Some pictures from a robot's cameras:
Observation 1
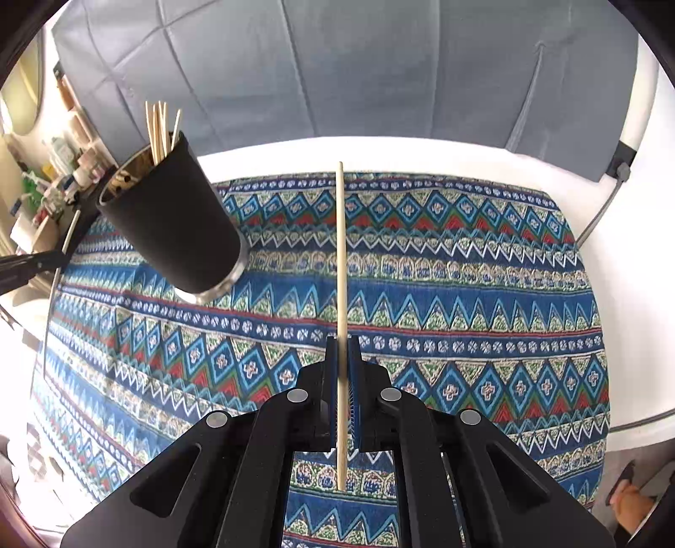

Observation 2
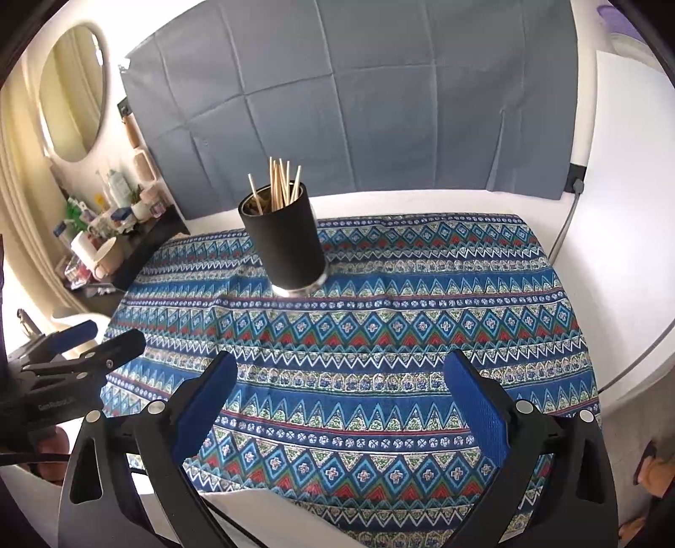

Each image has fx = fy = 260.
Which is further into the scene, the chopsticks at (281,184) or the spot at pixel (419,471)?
the chopsticks at (281,184)

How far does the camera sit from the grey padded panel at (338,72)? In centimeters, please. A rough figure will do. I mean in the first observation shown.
29 cm

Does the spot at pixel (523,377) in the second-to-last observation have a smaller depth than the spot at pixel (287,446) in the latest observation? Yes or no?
yes

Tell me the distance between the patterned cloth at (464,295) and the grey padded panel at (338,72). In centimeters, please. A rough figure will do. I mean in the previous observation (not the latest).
35 cm

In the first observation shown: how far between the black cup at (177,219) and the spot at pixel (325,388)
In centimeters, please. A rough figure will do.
20 cm

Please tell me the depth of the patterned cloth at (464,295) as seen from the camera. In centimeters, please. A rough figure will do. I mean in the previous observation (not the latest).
24 cm

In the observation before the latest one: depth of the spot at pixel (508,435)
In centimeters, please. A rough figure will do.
16 cm

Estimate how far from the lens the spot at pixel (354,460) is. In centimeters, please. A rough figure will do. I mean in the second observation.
25 cm

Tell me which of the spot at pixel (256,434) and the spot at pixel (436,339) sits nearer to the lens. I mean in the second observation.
the spot at pixel (256,434)

